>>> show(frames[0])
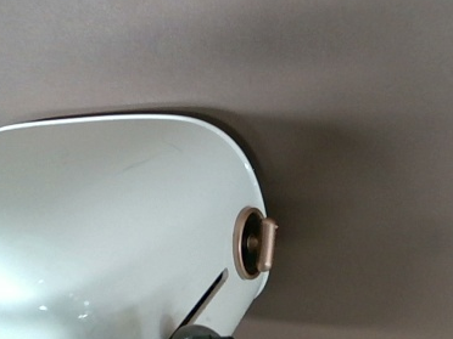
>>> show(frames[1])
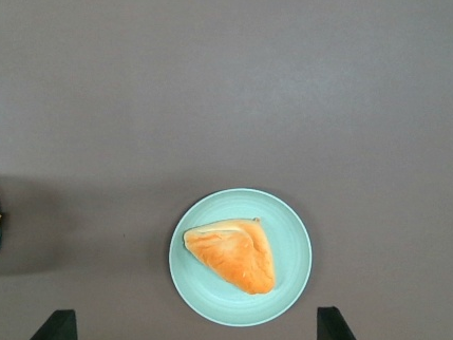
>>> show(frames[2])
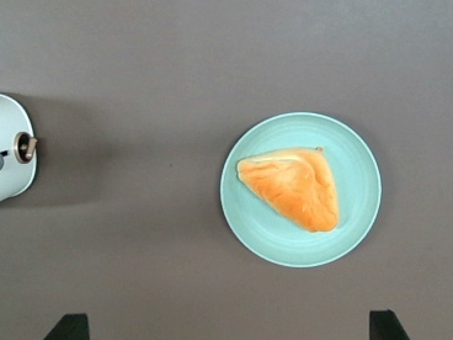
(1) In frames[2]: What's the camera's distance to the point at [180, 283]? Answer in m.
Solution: 0.659 m.
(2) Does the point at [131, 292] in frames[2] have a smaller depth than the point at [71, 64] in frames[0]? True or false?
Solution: False.
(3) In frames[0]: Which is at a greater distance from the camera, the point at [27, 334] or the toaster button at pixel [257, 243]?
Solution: The toaster button at pixel [257, 243].
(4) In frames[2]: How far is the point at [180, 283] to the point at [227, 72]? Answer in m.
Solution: 0.290 m.
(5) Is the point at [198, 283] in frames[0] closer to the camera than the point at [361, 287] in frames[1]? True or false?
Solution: True.
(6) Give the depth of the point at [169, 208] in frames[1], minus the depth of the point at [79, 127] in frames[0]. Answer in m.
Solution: 0.304 m.
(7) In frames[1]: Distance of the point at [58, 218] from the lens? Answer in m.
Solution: 0.584 m.
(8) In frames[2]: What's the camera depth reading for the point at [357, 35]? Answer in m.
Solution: 0.561 m.
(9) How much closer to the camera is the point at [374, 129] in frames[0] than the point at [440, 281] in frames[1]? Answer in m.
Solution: 0.358 m.
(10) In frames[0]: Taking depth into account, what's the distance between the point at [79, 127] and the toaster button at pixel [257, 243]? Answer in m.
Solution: 0.125 m.
